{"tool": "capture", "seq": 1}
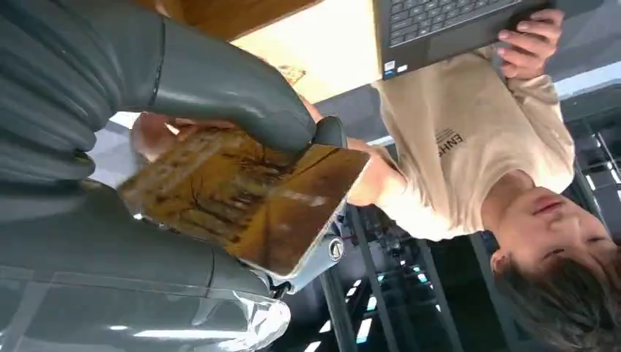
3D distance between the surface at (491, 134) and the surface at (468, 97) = 98 millimetres
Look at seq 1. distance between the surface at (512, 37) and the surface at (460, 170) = 263 millimetres
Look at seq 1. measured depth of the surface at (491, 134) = 658 millimetres
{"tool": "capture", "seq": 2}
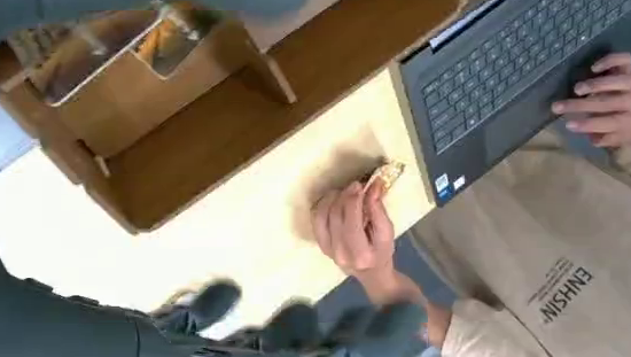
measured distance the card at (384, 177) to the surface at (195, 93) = 279 millimetres
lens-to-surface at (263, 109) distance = 263 millimetres
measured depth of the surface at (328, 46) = 276 millimetres
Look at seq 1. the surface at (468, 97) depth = 696 millimetres
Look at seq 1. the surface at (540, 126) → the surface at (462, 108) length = 171 millimetres
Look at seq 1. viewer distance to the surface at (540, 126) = 683 millimetres
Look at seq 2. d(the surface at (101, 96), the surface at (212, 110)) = 59 millimetres
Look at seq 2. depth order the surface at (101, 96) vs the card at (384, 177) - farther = the card at (384, 177)
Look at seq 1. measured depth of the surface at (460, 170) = 665 millimetres
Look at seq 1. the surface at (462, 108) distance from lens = 692 millimetres
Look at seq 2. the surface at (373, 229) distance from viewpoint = 517 millimetres
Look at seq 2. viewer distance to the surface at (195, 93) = 290 millimetres
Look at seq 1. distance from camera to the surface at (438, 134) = 695 millimetres
